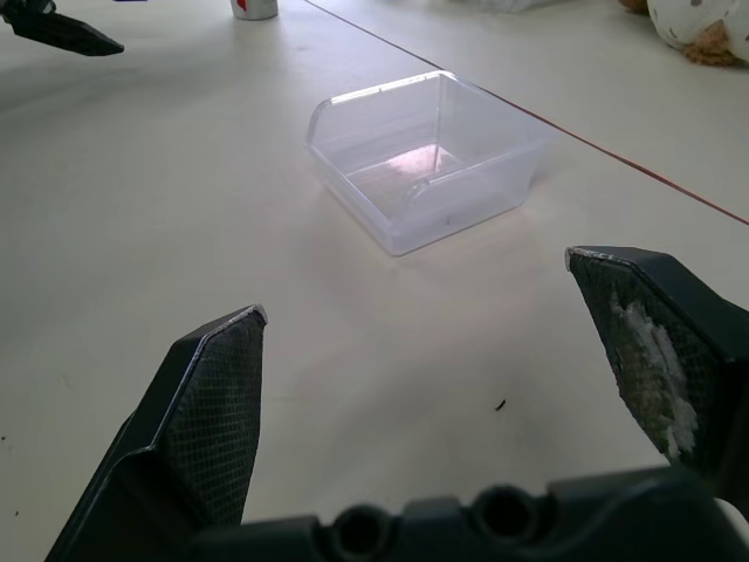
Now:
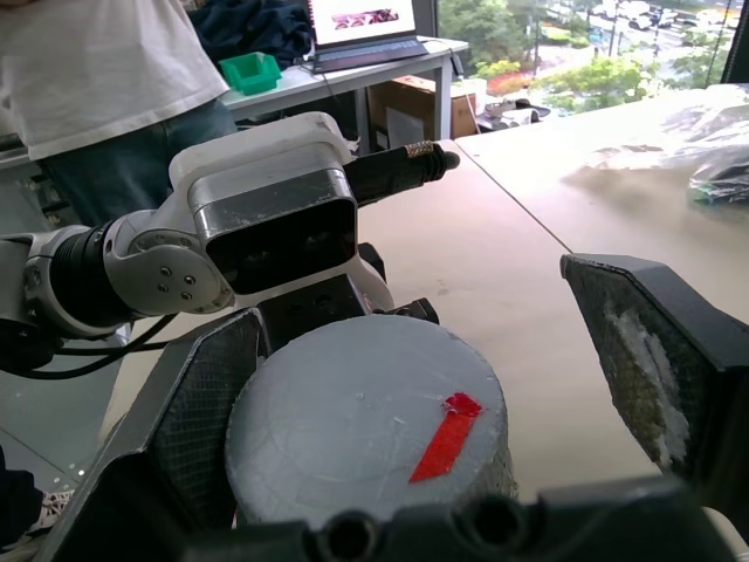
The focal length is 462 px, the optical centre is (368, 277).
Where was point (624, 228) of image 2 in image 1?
out of view
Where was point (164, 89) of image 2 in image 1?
out of view
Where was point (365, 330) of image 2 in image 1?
out of view
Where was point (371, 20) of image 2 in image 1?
out of view
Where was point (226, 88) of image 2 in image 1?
out of view
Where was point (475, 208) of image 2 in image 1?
out of view
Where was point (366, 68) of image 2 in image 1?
out of view
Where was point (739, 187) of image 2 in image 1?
out of view
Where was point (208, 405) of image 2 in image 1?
on the gripper
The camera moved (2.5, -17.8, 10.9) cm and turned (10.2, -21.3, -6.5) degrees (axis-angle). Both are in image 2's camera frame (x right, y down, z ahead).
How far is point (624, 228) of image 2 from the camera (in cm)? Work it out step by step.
Match in image 1: out of view, so can't triangulate
Depth: about 41.3 cm
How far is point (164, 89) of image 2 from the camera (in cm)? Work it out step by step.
Match in image 1: out of view, so can't triangulate
Depth: about 91.6 cm
